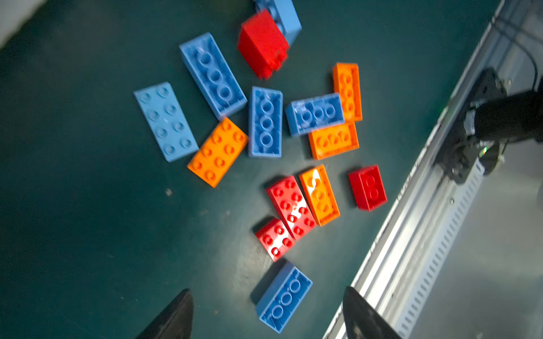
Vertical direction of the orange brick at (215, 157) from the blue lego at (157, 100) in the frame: down
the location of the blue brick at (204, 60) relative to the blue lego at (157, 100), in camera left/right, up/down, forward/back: 0.042 m right, 0.039 m up and 0.006 m forward
